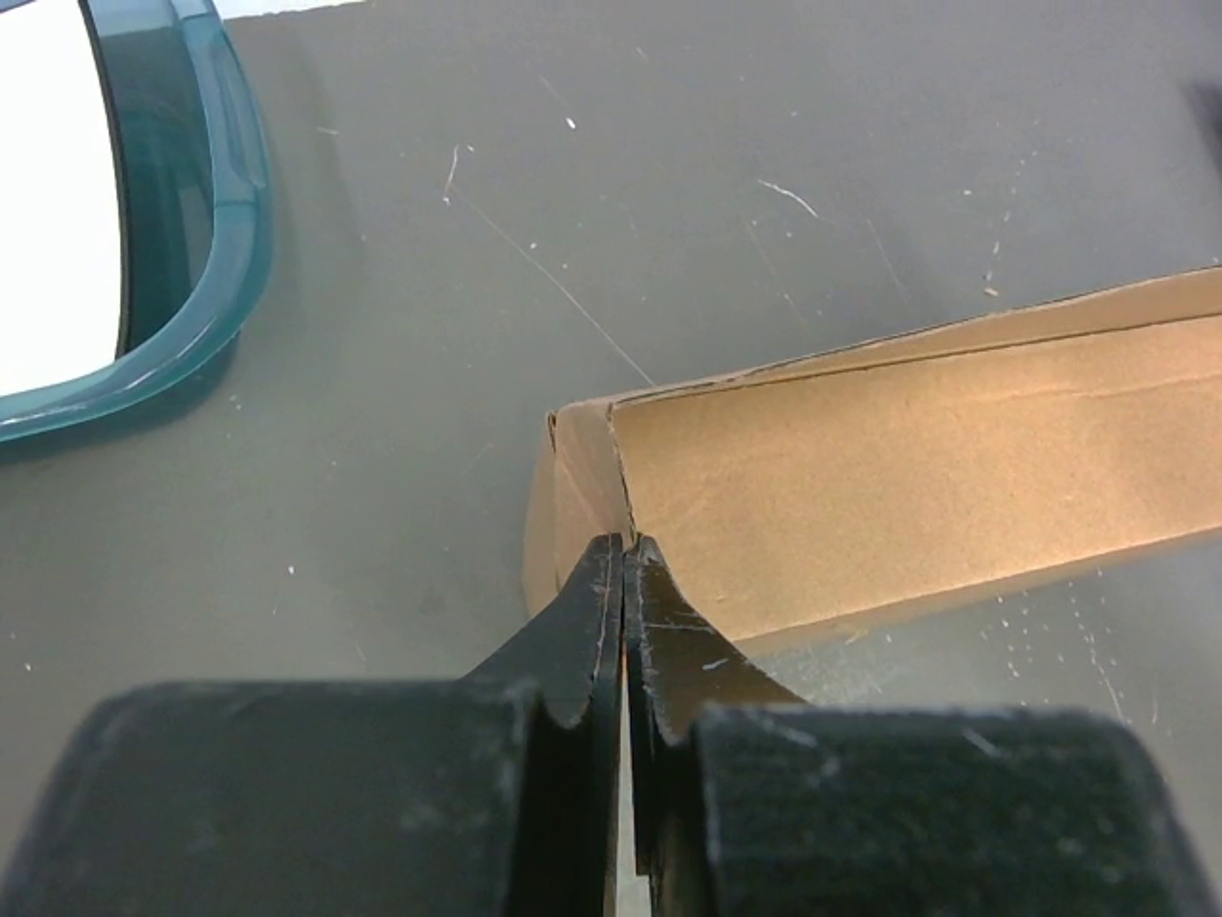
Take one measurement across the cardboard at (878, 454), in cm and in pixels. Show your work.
Real size ≈ 6.6 cm
Endpoints: (855, 348), (912, 611)
Apparent size = √((912 - 855)² + (611 - 348)²) = 269 px
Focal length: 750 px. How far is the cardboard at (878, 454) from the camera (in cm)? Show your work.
Depth = focal length · real size / apparent size = 750 · 6.6 / 269 = 18.4 cm
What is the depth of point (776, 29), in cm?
49.1
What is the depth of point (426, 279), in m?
0.388
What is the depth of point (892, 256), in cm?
43.9
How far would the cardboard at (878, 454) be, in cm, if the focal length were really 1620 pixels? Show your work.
Depth = focal length · real size / apparent size = 1620 · 6.6 / 269 = 39.7 cm
